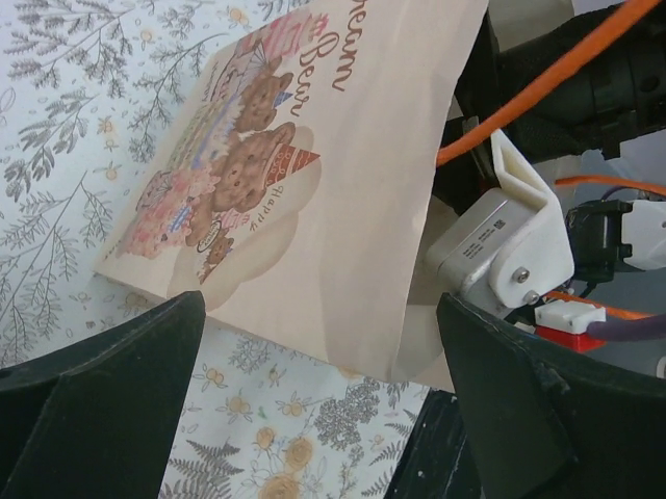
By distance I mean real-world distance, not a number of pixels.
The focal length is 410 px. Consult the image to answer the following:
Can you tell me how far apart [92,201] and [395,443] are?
0.386 metres

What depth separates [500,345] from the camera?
9.8cm

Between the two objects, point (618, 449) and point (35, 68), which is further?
point (35, 68)

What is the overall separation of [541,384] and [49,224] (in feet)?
1.195

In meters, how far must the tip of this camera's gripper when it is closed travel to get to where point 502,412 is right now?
0.071

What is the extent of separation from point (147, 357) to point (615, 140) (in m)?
0.197

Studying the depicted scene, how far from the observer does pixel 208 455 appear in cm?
36.0

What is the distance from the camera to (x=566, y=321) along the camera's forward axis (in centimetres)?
14.8

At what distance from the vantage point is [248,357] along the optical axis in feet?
1.260

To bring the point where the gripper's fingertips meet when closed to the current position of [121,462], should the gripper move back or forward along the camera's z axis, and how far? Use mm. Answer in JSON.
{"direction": "back", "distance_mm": 59}

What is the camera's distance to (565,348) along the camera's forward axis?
0.094m

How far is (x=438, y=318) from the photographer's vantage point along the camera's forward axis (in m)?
0.151

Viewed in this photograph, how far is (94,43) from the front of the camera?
351 mm

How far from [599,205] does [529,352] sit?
0.443 meters

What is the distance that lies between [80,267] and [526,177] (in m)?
0.333

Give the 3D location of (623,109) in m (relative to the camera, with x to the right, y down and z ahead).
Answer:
(0.120, -0.058, 0.162)

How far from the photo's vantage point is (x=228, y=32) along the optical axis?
406 mm

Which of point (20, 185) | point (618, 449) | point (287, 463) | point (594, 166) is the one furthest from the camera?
point (594, 166)

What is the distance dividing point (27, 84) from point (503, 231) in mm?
379

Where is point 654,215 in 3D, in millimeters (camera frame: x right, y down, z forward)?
(326, -37, 398)

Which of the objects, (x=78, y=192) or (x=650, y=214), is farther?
(x=650, y=214)

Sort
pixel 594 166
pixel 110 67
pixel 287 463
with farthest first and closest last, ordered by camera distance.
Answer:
1. pixel 594 166
2. pixel 287 463
3. pixel 110 67

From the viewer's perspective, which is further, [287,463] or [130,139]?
[287,463]

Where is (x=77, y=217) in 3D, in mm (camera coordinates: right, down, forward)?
(-204, -29, 334)

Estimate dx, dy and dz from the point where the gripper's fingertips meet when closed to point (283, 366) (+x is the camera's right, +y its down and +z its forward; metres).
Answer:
(-0.039, 0.093, 0.249)

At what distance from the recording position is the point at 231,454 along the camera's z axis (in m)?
0.369

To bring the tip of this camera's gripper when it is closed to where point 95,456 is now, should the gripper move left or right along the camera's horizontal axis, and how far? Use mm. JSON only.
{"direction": "left", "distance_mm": 45}
